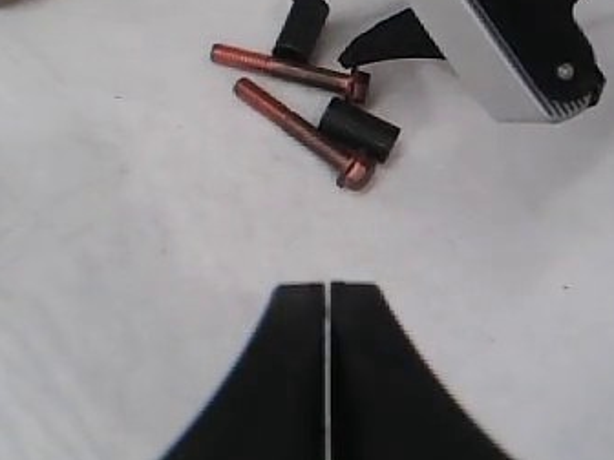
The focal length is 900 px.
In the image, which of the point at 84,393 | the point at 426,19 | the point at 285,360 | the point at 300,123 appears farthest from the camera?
the point at 300,123

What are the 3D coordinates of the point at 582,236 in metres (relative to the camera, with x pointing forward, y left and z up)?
(0.401, -0.121, -0.003)

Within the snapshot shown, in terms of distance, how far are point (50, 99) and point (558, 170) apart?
0.756 ft

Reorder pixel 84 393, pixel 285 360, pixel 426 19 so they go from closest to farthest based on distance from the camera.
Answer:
pixel 285 360
pixel 426 19
pixel 84 393

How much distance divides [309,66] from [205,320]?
0.124 metres

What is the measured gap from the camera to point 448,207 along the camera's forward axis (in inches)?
15.68

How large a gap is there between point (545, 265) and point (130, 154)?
0.606 ft

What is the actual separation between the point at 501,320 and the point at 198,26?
190 mm

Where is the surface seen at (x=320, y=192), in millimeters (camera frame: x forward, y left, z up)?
(393, -6, 16)

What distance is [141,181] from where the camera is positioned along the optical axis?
38.3cm

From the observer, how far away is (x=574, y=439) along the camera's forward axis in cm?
36.6

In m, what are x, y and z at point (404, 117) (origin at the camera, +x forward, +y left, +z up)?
(0.413, -0.045, 0.052)

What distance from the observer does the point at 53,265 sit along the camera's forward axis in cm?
36.5

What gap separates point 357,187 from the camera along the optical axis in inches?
15.33

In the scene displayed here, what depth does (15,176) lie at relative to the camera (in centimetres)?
37.7

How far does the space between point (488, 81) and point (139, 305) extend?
0.167 metres

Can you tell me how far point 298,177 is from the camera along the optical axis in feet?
1.293

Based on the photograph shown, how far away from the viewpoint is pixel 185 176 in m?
0.387

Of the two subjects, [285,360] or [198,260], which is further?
[198,260]

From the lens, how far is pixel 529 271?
391 millimetres

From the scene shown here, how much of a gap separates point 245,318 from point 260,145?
0.079 m

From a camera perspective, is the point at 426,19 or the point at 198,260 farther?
the point at 198,260

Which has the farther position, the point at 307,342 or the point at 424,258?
the point at 424,258
